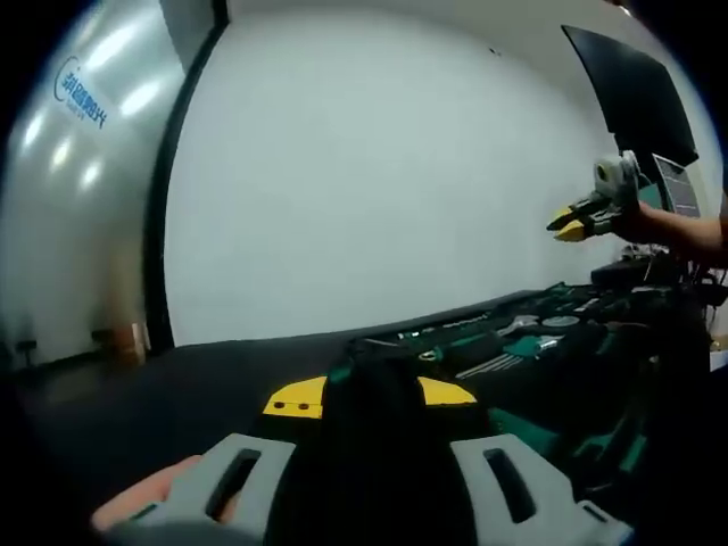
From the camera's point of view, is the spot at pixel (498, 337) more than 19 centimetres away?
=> Yes.
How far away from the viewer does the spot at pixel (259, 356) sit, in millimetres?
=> 378 millimetres or so.
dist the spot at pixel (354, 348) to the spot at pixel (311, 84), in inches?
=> About 33.1 inches.
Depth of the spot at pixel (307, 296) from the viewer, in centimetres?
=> It's 60.9 centimetres away.
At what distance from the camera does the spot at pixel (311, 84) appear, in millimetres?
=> I'd estimate 633 millimetres.
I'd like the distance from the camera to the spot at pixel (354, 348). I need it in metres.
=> It's 0.304 metres away.
